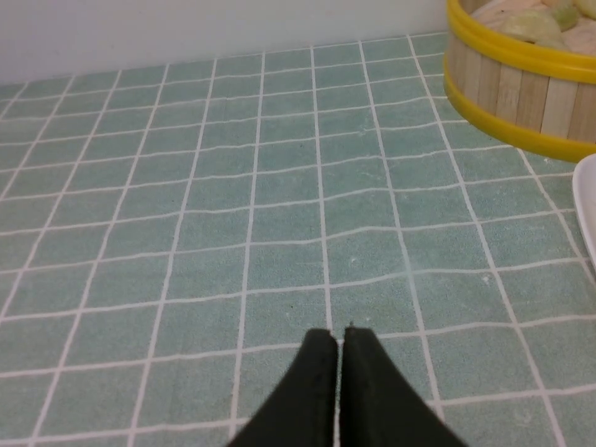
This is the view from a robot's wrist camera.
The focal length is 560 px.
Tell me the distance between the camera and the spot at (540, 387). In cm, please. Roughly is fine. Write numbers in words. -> Twenty-five centimetres.
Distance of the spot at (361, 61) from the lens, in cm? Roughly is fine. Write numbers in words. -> Fifty-two centimetres.
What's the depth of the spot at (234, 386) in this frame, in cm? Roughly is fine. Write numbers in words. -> Twenty-seven centimetres.
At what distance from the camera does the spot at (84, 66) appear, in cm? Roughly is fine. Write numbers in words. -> Fifty-seven centimetres.
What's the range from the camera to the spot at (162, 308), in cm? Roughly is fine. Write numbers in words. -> Thirty-one centimetres.
